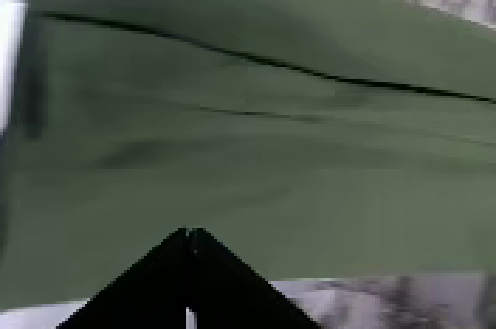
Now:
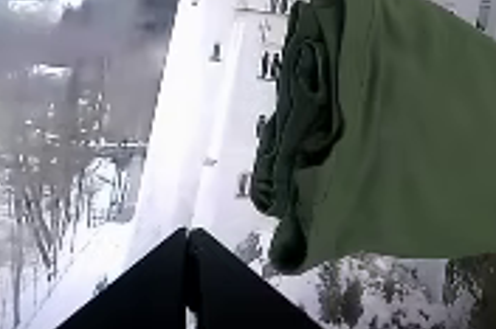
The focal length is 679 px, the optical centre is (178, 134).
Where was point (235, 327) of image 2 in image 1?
on the gripper
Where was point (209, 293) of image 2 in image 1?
on the gripper
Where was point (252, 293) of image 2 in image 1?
on the gripper
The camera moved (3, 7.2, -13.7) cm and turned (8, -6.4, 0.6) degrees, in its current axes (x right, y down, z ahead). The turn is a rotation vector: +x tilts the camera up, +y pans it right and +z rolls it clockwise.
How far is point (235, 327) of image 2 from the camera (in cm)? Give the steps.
Same point in image 1: it moves with the camera, so can't triangulate
Depth ≈ 11.2 cm
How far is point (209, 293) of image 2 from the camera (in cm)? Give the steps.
Same point in image 1: it moves with the camera, so can't triangulate
Depth ≈ 13.1 cm
